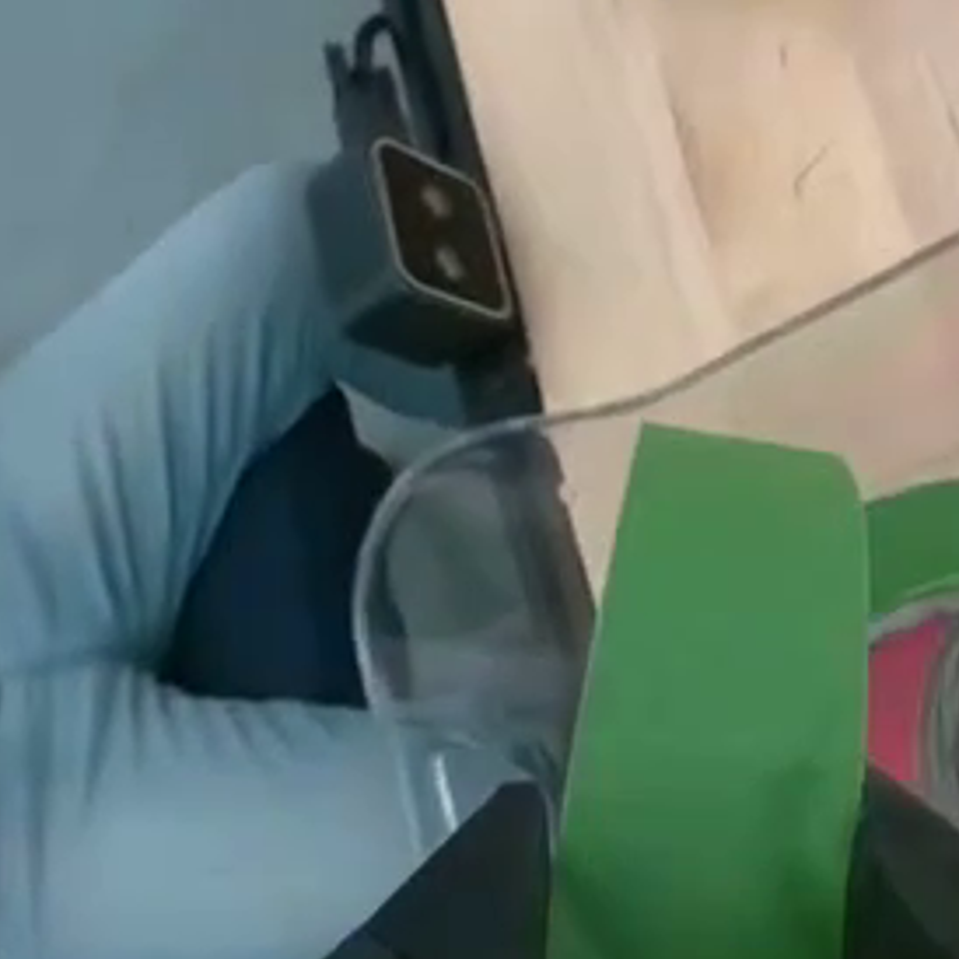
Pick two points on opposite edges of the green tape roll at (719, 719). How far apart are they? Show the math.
Actual span ≈ 2.3 cm
Edges: (562, 837), (844, 866)
Span in the image = sqrt((844 - 562)^2 + (866 - 837)^2) = 283 px
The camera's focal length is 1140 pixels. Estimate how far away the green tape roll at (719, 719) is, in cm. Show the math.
Depth = focal length * actual span / span in the image = 1140 * 2.3 / 283 = 9.3 cm
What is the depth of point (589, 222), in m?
0.308
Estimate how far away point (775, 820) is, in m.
0.093
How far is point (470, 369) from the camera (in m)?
0.315
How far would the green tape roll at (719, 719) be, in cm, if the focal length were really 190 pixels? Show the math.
Depth = focal length * actual span / span in the image = 190 * 2.3 / 283 = 1.5 cm
